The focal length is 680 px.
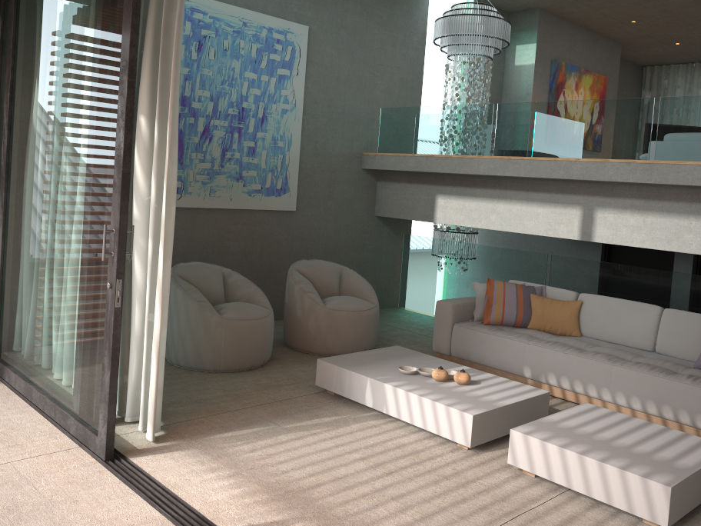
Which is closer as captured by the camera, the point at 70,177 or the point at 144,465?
the point at 144,465

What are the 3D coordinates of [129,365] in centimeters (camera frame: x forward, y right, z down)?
(427, -137, 63)

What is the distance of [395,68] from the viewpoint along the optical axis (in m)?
8.41

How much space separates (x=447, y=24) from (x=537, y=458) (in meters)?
6.18

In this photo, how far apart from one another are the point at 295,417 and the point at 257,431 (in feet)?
1.23

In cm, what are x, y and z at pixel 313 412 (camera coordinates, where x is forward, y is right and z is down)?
(476, -25, 102)

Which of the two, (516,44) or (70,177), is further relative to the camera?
(516,44)

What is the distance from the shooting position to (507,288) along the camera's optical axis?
20.5 feet

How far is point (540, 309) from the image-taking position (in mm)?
6100

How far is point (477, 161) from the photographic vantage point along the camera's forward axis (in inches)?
276

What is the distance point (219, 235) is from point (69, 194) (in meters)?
2.89

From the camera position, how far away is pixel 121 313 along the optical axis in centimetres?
367

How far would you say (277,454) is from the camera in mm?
4011

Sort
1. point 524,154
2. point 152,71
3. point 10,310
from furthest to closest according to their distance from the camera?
point 524,154 > point 10,310 > point 152,71

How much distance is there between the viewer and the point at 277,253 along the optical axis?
753cm

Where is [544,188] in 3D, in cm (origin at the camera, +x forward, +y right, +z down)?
(679, 195, -75)

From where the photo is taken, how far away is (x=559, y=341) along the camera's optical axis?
5755 mm

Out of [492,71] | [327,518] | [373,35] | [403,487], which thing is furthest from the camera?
[492,71]

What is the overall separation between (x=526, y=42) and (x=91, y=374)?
807cm

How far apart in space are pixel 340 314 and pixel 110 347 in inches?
111

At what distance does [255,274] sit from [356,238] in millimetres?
1531

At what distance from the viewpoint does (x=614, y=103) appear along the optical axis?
20.2ft

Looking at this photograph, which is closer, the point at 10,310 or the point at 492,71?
the point at 10,310
